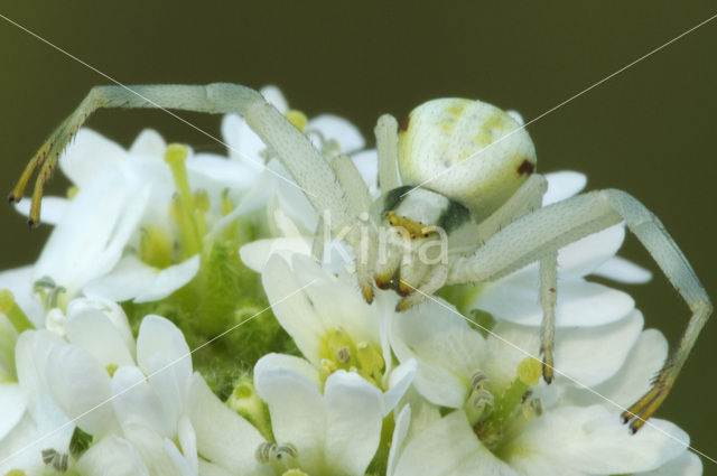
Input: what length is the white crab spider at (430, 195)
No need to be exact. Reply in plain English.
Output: The estimated length of the white crab spider at (430, 195) is 0.02 m.
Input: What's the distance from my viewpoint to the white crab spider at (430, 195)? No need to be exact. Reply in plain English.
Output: The white crab spider at (430, 195) appears at a camera distance of 0.04 m.
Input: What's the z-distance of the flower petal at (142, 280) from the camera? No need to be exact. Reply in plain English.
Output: The flower petal at (142, 280) sits 0.04 m from the camera.
